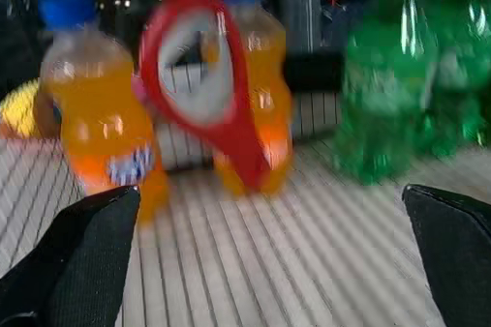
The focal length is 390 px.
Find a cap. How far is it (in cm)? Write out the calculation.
Location: (68, 10)
Edges: (43, 17), (92, 0)
Span in the image = sqrt((92 - 43)**2 + (17 - 0)**2) = 52 px
Real span ~ 3.0 cm
Depth = focal length * real span / span in the image = 390 * 3.0 / 52 = 22.5 cm
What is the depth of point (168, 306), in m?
0.223
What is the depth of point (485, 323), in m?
0.070
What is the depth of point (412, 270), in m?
0.224
